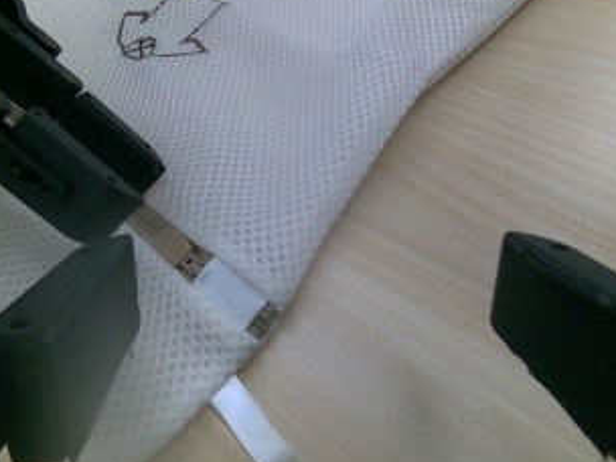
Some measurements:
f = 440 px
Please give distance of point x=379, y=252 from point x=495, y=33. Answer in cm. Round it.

The Euclidean distance from point x=379, y=252 to point x=495, y=33 measures 13 cm.

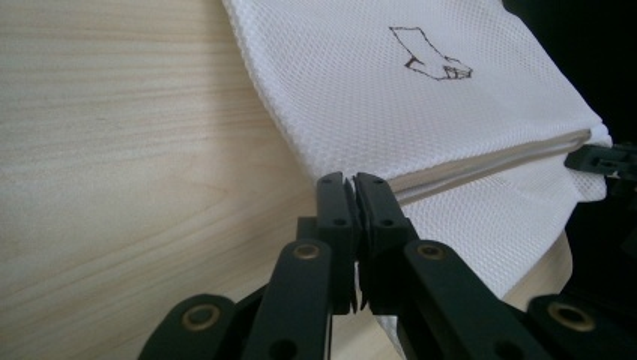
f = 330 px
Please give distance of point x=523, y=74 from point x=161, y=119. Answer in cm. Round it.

The Euclidean distance from point x=523, y=74 to point x=161, y=119 measures 28 cm.

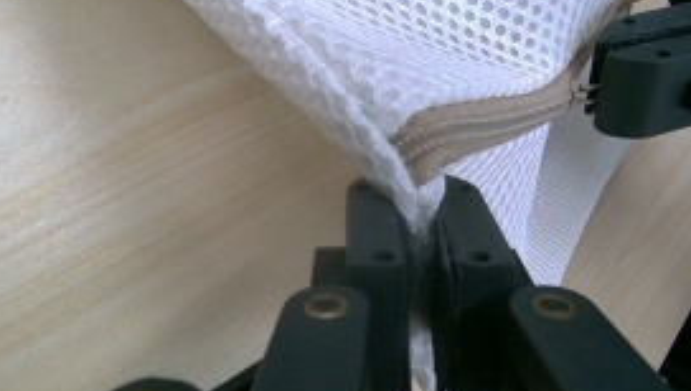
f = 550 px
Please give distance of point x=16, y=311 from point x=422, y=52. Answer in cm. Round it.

The Euclidean distance from point x=16, y=311 to point x=422, y=52 measures 11 cm.

